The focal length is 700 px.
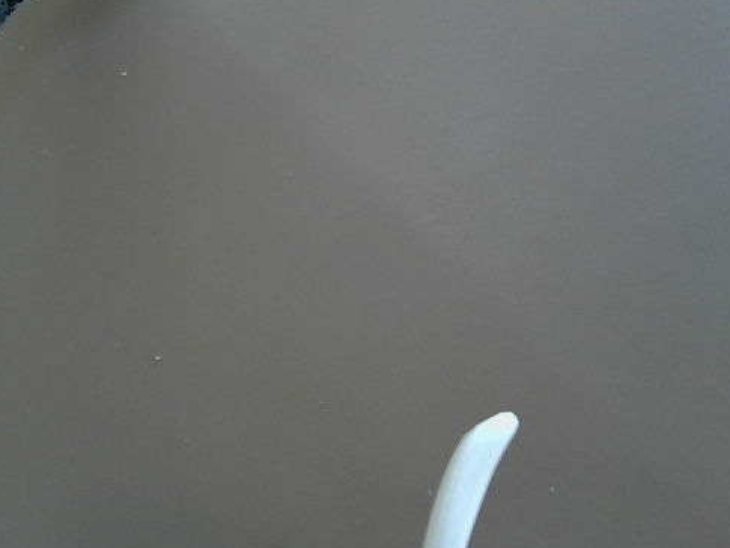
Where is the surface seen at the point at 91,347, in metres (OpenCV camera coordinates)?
(-0.145, 0.039, 0.365)

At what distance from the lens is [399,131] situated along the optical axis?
35.4 cm

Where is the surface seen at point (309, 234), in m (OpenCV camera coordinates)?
(-0.028, -0.020, 0.346)

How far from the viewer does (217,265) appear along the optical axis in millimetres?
358

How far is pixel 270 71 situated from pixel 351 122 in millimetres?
75

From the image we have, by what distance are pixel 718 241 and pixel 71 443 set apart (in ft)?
1.006

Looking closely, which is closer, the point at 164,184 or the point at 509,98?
the point at 509,98

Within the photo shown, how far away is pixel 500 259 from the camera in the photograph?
0.987ft

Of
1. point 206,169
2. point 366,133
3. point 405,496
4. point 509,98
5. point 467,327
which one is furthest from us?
point 206,169

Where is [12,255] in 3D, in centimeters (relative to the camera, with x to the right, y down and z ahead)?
(-21.4, -1.1, 42.2)

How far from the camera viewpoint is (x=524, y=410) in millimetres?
268

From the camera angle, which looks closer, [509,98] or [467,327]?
[467,327]

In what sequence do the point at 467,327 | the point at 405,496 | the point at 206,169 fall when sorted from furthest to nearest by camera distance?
the point at 206,169 → the point at 467,327 → the point at 405,496

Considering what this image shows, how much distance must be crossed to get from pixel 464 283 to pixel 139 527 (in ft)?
0.593

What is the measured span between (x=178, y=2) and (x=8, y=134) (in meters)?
0.148

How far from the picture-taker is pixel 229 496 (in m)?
0.297

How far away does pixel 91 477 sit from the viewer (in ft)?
1.075

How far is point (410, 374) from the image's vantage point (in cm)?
29.2

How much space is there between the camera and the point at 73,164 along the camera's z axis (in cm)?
44.0

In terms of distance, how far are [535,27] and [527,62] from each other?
22mm

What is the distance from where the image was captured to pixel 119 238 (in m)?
0.394

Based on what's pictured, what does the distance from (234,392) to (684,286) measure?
7.73 inches

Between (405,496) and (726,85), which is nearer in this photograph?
(405,496)
